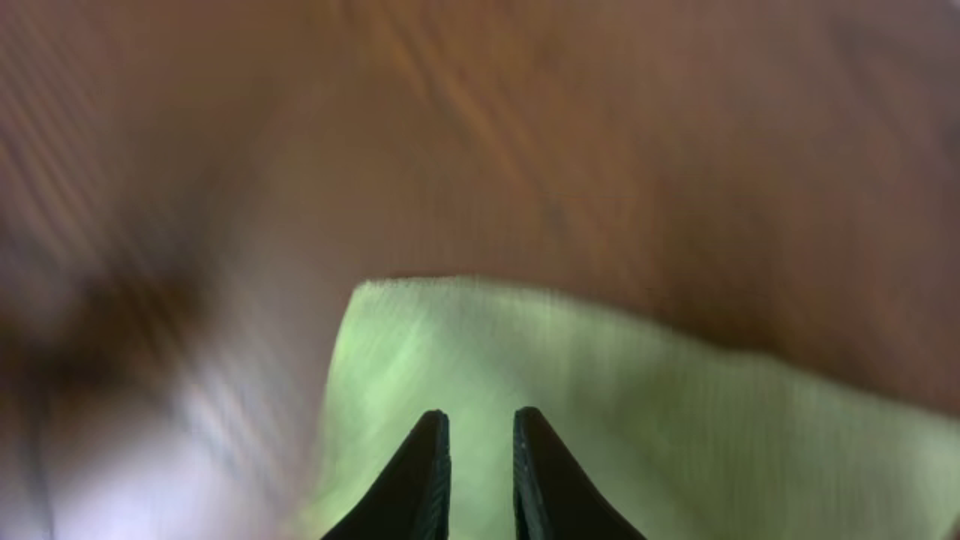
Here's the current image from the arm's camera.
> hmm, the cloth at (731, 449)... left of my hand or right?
right
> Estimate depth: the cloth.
about 0.238 meters
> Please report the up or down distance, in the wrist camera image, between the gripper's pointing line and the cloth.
0.109 meters down
